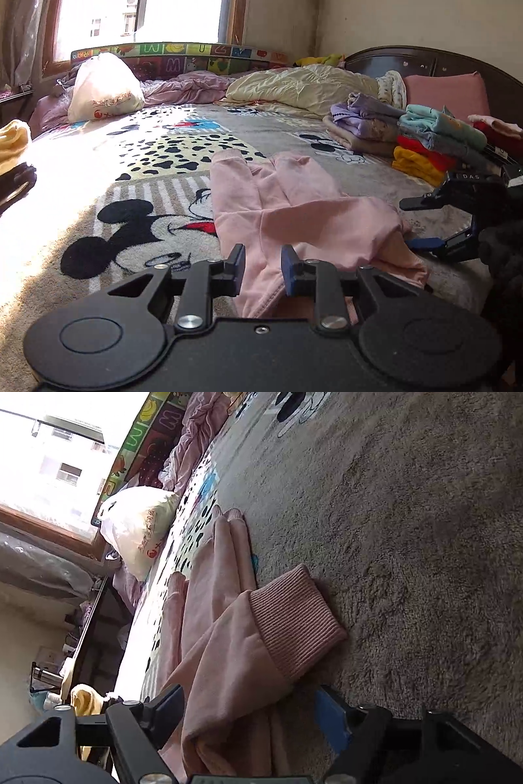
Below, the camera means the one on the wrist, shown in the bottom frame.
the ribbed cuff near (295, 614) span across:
39 mm
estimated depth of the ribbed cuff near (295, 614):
163 mm
